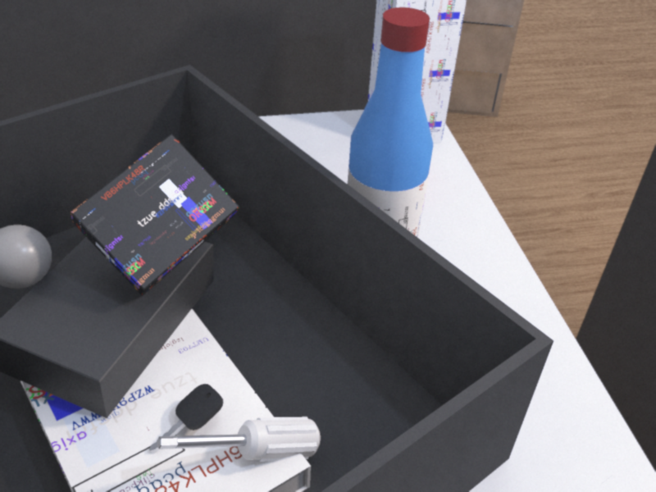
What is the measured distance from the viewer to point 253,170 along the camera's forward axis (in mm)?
586

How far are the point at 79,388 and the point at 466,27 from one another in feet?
5.114

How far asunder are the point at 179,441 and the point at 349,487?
4.72 inches

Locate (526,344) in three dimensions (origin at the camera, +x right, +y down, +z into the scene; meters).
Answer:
(0.113, 0.057, 0.400)

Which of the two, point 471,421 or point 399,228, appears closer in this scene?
point 471,421

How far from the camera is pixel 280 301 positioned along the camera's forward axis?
567 millimetres

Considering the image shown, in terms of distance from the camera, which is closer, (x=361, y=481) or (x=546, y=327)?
(x=361, y=481)

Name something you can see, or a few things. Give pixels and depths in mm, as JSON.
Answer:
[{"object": "key", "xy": [195, 410], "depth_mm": 438}]

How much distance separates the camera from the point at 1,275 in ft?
1.485

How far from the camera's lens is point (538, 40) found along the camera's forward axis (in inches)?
93.52

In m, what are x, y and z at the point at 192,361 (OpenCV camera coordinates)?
(-0.094, 0.080, 0.485)

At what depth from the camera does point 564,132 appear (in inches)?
76.12

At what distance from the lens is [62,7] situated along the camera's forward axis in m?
0.824

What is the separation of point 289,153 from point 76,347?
0.675ft

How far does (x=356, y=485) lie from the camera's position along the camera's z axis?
0.320 m

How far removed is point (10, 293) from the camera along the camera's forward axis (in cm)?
56.2

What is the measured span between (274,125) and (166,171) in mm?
320

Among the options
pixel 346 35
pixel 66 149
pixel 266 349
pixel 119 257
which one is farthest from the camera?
pixel 346 35
